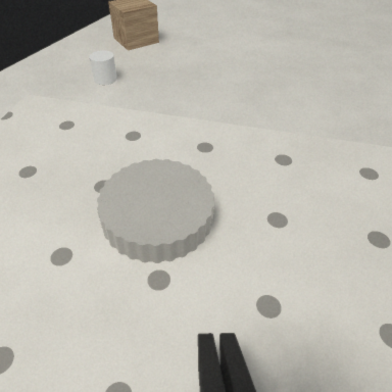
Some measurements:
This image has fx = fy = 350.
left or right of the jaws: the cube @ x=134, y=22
Should be left.

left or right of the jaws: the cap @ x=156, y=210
Should be left.

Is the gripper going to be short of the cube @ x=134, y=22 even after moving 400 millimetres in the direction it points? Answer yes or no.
no

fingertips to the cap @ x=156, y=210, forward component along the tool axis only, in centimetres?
That'd be 5.2 centimetres.

